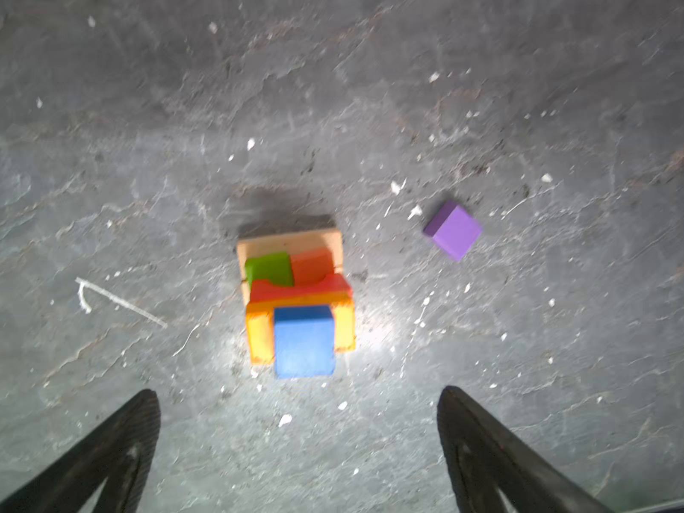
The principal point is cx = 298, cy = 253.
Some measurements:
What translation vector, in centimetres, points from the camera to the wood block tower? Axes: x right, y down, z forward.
-0.1, 2.7, 16.6

